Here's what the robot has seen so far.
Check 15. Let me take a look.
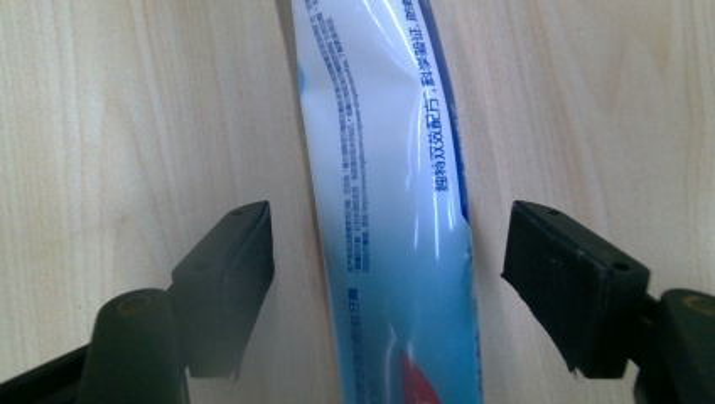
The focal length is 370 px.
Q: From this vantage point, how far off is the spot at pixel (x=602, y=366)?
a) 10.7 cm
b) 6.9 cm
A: b
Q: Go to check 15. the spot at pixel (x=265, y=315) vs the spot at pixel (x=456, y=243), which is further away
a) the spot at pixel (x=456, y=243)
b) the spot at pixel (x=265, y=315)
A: b
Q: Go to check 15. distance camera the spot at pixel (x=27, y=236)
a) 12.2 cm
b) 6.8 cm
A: a
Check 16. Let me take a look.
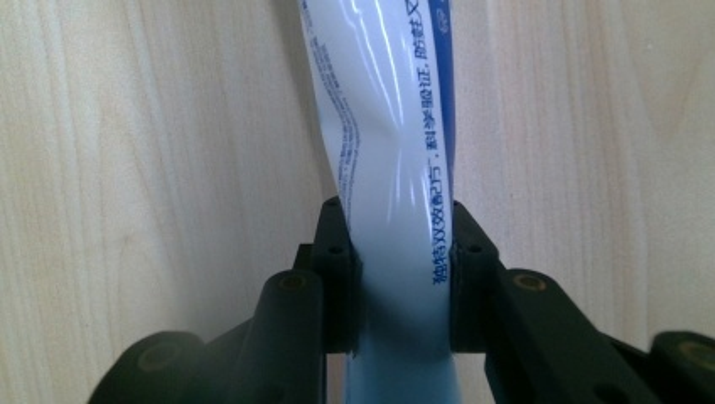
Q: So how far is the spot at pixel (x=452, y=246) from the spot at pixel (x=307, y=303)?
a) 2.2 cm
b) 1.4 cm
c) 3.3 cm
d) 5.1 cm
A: c
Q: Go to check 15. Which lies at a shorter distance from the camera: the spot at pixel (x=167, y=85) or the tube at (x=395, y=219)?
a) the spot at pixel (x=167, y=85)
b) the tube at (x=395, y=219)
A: b
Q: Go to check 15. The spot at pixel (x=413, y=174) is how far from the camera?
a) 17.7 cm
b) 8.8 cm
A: b
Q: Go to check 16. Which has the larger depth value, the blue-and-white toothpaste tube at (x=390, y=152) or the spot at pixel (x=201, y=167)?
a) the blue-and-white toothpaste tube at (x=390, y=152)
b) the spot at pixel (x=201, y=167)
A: b
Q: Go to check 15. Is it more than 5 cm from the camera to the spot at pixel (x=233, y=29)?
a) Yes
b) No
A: a
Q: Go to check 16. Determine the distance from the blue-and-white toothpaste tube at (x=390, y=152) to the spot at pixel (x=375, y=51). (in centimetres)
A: 1.9 cm
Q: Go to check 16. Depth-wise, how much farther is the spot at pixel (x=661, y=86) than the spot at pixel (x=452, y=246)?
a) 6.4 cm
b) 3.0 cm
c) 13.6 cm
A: b
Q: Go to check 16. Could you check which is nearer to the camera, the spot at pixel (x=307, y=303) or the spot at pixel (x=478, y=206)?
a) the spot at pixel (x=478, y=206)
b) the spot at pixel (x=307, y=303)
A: b
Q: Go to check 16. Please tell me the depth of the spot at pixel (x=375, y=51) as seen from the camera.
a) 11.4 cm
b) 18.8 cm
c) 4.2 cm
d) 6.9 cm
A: d
